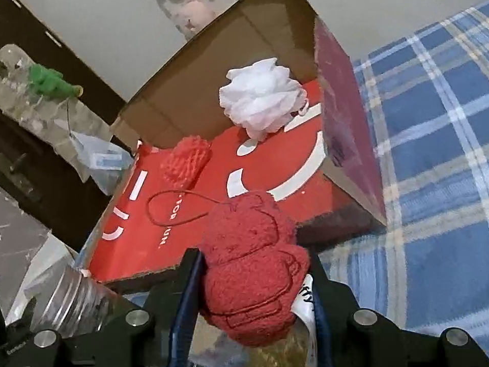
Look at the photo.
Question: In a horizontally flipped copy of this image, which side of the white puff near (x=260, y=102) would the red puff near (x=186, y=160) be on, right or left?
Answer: right

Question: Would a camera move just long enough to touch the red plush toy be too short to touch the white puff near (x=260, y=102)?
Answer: yes

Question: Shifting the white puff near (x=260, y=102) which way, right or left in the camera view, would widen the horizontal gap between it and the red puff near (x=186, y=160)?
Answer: right

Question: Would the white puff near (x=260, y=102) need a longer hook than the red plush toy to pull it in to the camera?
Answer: yes

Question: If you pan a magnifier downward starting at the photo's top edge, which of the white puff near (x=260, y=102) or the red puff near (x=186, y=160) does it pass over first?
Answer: the white puff

